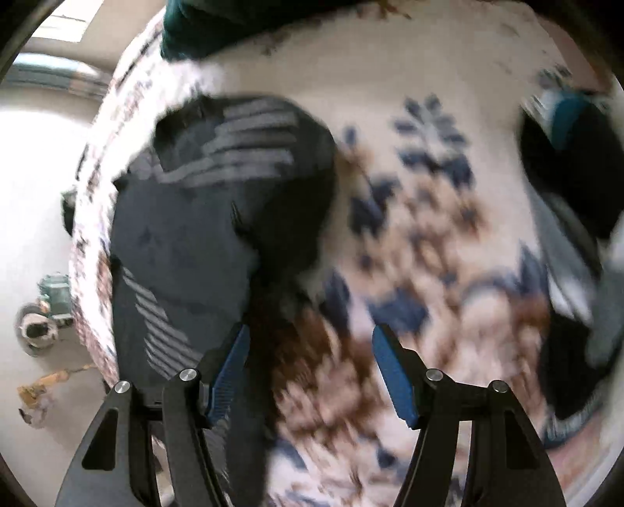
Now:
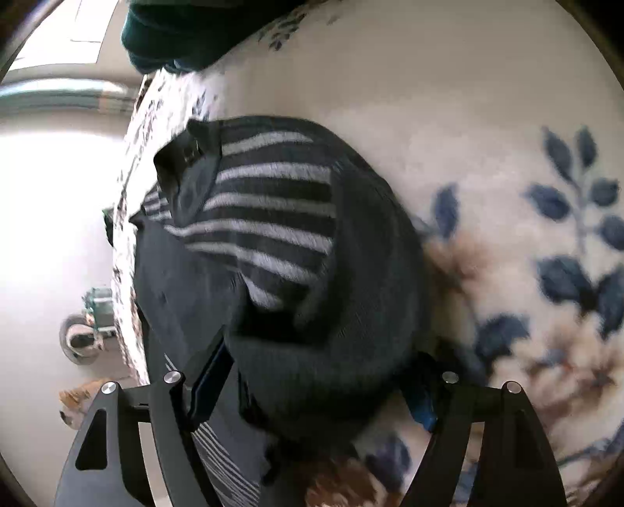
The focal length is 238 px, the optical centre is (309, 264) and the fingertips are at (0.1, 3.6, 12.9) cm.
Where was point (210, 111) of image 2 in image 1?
[209, 91]
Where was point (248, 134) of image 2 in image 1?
[245, 104]
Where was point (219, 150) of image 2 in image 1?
[221, 115]
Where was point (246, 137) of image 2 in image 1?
[243, 106]
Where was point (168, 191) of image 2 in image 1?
[162, 149]
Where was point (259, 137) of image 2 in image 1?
[253, 106]
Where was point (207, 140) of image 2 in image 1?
[211, 107]
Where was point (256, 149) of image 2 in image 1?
[250, 112]
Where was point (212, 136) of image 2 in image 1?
[217, 104]
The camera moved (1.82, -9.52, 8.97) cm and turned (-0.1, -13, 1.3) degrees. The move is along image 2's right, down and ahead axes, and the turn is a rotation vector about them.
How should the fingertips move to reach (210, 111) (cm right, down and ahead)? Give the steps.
In image 1: (209, 91)
Lens distortion: too large to triangulate
Estimated depth ≈ 22.6 cm
Right of the camera ≈ -12.0 cm
Down from the camera ≈ -18.5 cm
Offset = (right, down, depth) − fingertips = (-12.0, -18.5, 22.6) − (0.1, 3.6, 12.9) = (-12.1, -22.1, 9.7) cm
Would the fingertips close on that exact spot? no
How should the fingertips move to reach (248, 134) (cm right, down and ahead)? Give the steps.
In image 1: (245, 104)
Lens distortion: too large to triangulate
Estimated depth ≈ 15.7 cm
Right of the camera ≈ -4.7 cm
Down from the camera ≈ -9.9 cm
Offset = (right, down, depth) − fingertips = (-4.7, -9.9, 15.7) − (0.1, 3.6, 12.9) = (-4.8, -13.5, 2.8) cm
Would the fingertips close on that exact spot? no
